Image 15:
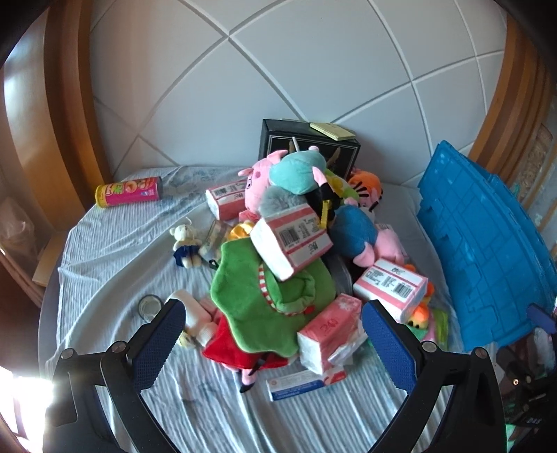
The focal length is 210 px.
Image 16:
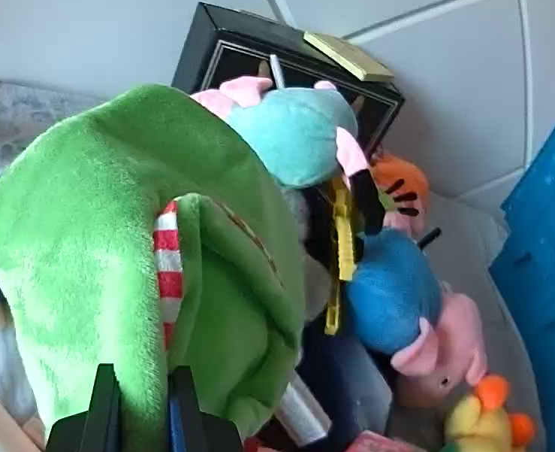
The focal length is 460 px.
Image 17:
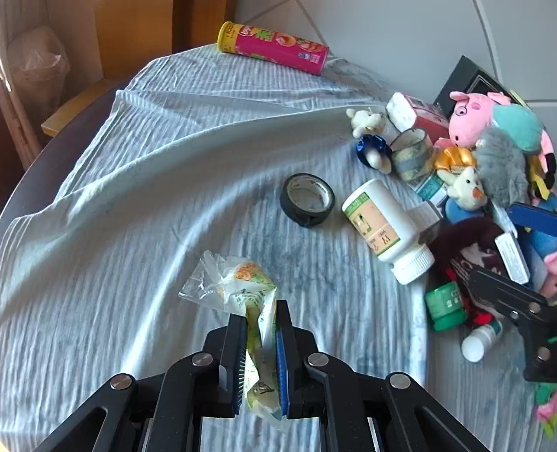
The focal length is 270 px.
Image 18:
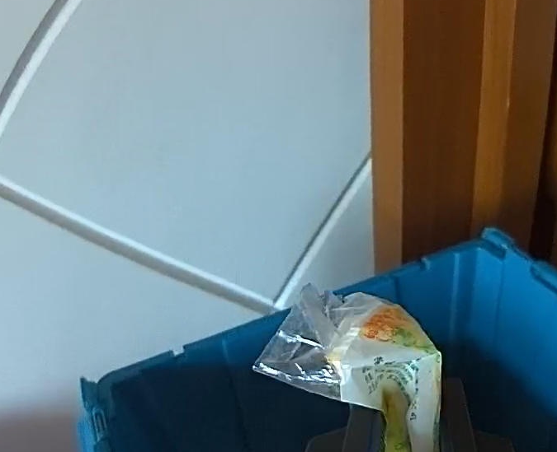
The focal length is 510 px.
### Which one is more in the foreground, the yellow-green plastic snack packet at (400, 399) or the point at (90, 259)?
the yellow-green plastic snack packet at (400, 399)

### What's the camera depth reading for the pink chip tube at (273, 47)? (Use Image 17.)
0.421 m

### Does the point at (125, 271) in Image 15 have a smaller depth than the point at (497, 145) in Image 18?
yes

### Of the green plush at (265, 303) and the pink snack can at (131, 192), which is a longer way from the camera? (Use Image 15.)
the pink snack can

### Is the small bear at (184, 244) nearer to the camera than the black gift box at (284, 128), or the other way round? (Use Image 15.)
the small bear

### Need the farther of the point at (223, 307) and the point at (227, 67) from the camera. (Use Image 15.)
the point at (227, 67)

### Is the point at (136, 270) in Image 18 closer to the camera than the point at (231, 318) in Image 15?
no

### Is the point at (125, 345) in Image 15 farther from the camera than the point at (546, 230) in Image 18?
no

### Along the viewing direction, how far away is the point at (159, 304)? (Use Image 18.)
0.606 m

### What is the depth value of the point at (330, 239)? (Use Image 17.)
0.270 m

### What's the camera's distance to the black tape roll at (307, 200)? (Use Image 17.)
0.277 m

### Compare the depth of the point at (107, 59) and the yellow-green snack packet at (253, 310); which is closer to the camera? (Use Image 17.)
the yellow-green snack packet at (253, 310)

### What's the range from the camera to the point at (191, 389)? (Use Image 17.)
0.063 m

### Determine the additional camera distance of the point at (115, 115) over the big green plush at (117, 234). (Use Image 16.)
0.043 m

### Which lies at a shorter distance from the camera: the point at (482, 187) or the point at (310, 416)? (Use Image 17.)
the point at (310, 416)

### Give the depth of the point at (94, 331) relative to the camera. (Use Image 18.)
0.574 m

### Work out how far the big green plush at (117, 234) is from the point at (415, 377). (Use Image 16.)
0.384 m

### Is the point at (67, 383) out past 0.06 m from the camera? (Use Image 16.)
yes

